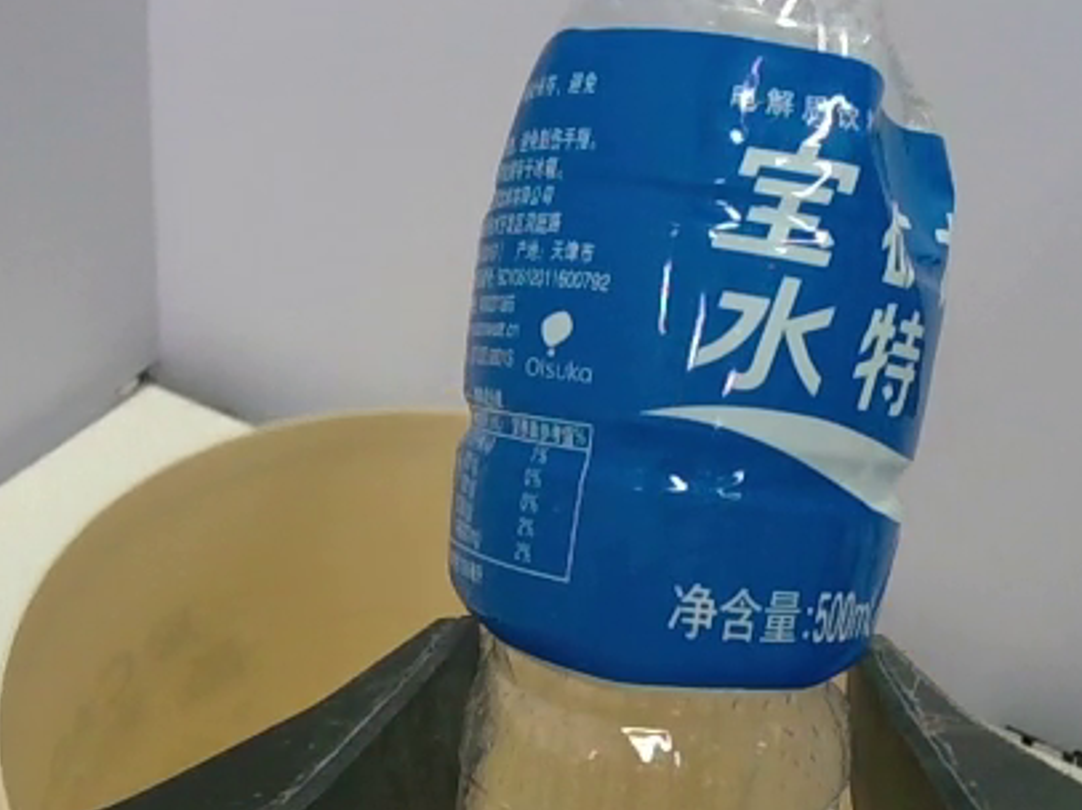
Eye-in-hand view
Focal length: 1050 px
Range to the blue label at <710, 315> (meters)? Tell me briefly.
Measured from the camera, the blue label at <710, 315> is 0.114 m away.

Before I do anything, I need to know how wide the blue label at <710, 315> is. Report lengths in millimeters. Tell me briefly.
The real width of the blue label at <710, 315> is roughly 57 mm.

